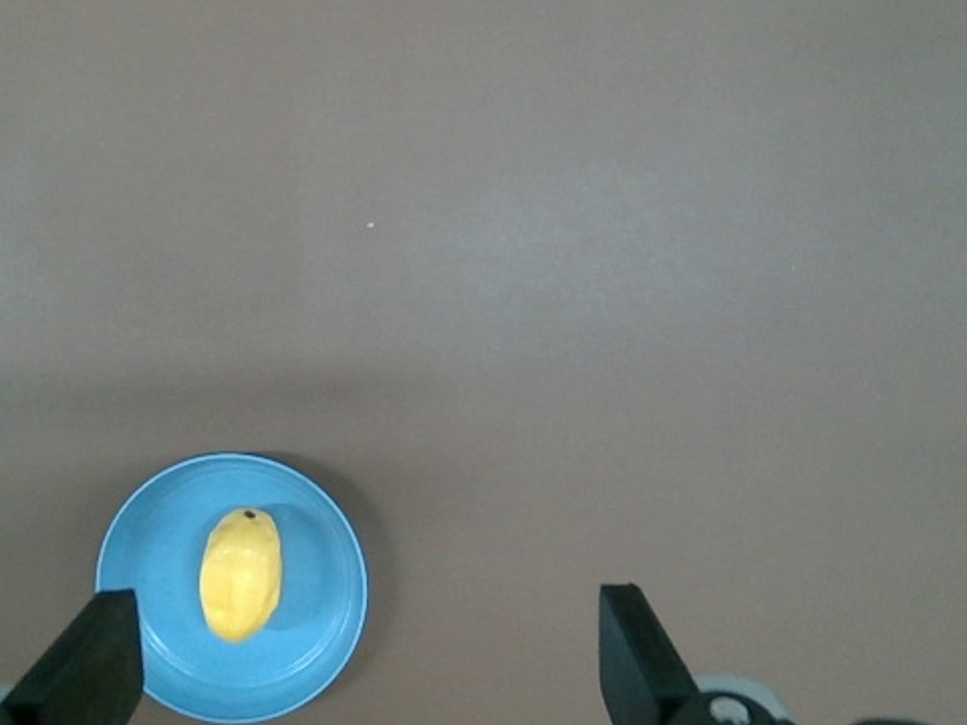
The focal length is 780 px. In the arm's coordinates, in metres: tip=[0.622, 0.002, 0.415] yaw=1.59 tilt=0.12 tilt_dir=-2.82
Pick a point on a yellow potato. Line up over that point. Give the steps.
Yellow potato: pixel (240, 581)
Going straight down, the gripper lands at: (422, 396)
Error right in the image: about -0.121 m
Error up in the image: about -0.115 m
Image right, in the arm's axes = (cos(yaw), sin(yaw)) = (cos(1.59), sin(1.59)) = (-0.019, 1.000)
Image up, in the arm's axes = (-sin(yaw), cos(yaw)) = (-1.000, -0.019)
Move = error right * image right + error up * image up = -0.121 * (-0.019, 1.000) + (-0.115) * (-1.000, -0.019) = (0.117, -0.119) m
New position = tip + move = (0.622, 0.002) + (0.117, -0.119) = (0.739, -0.117) m
Length of the move = sqrt(0.117^2 + (-0.119)^2) = 0.167 m
Lined up to begin with (within 0.02 m)? 0.167 >= 0.02, so no
